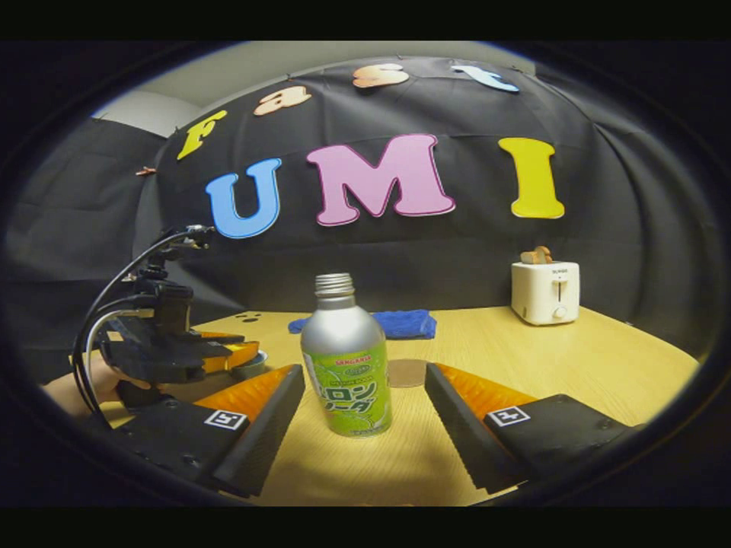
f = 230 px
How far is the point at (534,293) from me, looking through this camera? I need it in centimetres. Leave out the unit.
40.3
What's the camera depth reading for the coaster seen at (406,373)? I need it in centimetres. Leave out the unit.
31.1
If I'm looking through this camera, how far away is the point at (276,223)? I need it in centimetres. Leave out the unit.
64.4
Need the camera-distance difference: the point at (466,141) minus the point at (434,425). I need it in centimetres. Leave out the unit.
29.7
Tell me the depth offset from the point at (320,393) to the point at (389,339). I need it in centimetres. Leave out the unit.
30.6
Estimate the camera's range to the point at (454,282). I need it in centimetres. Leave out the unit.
62.3
